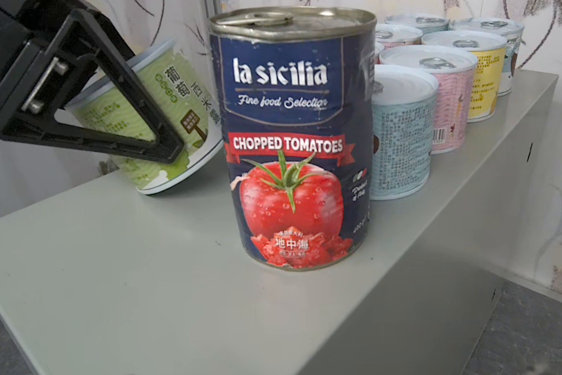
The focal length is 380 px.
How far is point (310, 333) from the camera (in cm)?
16.1
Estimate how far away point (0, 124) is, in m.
0.174
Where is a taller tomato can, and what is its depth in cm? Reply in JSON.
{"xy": [294, 68], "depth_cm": 14.5}
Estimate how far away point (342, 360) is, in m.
0.177
